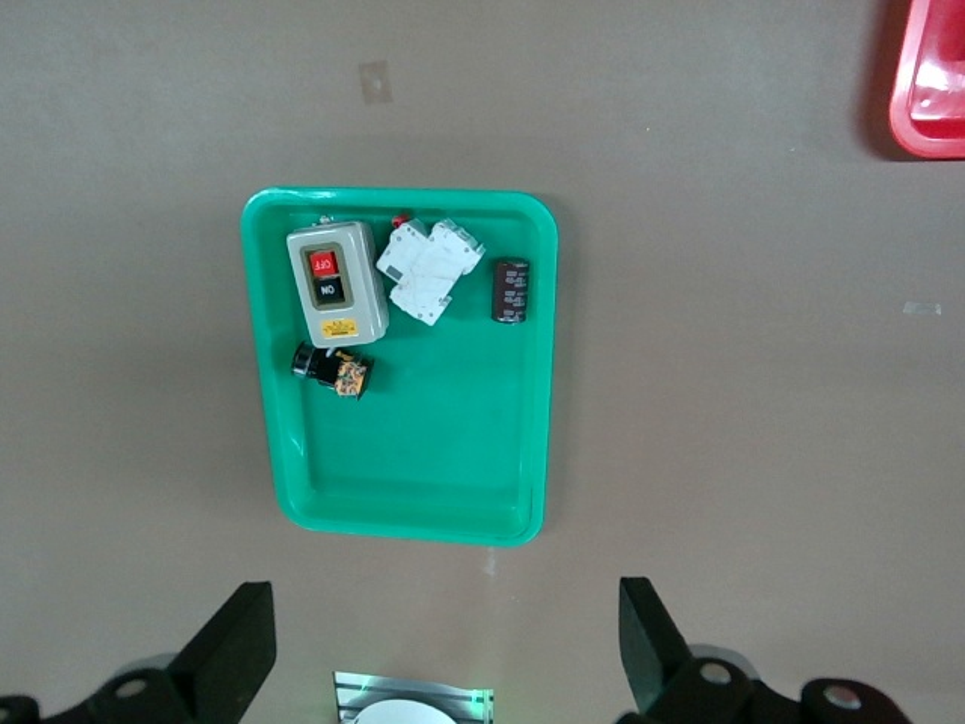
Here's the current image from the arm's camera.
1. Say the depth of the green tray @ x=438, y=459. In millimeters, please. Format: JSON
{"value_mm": 573}
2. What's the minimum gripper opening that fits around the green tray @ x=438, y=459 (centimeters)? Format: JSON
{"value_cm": 26.1}
